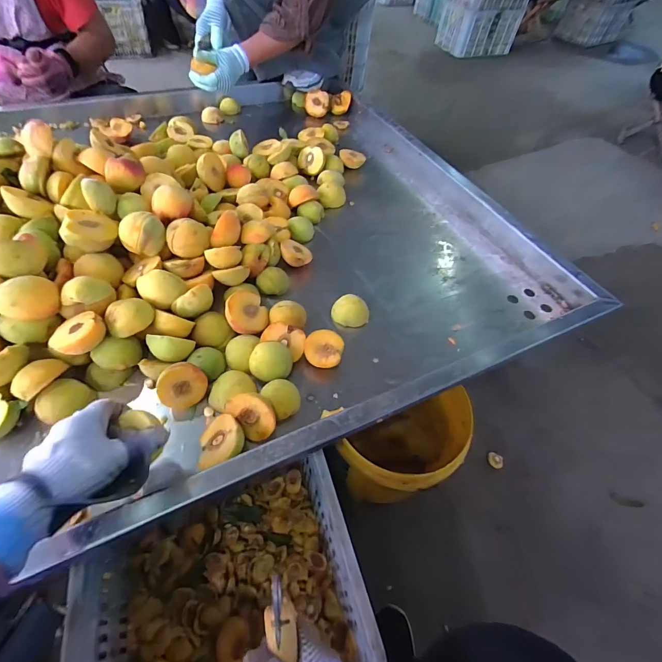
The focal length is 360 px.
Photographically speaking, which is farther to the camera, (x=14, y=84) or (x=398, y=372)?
(x=14, y=84)

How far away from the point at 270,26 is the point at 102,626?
3.867 ft

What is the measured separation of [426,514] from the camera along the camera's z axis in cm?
77.9

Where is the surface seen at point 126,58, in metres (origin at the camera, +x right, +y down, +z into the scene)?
(-1.255, -1.680, 2.143)

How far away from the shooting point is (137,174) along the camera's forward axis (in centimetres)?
61.0

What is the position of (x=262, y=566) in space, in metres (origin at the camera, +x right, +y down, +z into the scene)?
(-0.118, 0.404, 0.629)

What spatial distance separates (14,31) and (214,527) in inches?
53.01

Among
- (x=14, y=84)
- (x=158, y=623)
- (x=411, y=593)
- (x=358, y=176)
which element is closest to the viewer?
(x=158, y=623)

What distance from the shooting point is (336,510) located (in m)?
0.537

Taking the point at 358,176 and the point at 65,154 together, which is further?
the point at 358,176

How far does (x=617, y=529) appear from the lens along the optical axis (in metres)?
0.906

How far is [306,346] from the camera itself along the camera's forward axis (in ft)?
1.721

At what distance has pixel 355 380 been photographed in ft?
1.724

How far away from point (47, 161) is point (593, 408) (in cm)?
162.0

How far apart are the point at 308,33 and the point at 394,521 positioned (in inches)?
44.77

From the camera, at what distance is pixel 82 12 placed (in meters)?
0.992

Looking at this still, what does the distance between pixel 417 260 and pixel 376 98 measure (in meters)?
2.131

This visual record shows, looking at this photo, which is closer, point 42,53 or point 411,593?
point 411,593

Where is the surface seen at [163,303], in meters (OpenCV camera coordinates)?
(-0.246, -0.042, 0.522)

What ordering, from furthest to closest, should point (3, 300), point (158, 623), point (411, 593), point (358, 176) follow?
point (358, 176) → point (411, 593) → point (158, 623) → point (3, 300)

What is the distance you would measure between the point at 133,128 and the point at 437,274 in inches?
33.32

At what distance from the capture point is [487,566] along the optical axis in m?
0.855

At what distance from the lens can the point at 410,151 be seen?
89.0 centimetres
